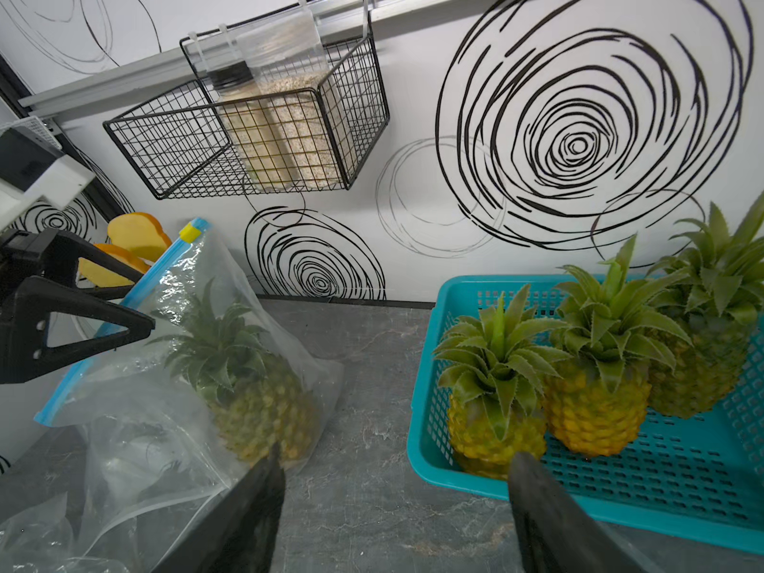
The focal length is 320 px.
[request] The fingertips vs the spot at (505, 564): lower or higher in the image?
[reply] In the image, the fingertips appear higher than the spot at (505, 564).
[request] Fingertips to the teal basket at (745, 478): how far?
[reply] About 42.4 centimeters from the teal basket.
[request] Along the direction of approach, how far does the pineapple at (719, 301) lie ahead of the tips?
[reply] 16.6 centimeters or so.
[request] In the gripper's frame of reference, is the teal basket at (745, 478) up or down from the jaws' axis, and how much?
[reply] Go 21.1 centimeters down.
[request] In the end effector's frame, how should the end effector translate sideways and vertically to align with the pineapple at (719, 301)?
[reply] Move 26.0 centimeters to the right and 3.9 centimeters down.
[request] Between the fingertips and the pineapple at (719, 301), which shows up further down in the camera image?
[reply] In the camera image, the fingertips appear further down.
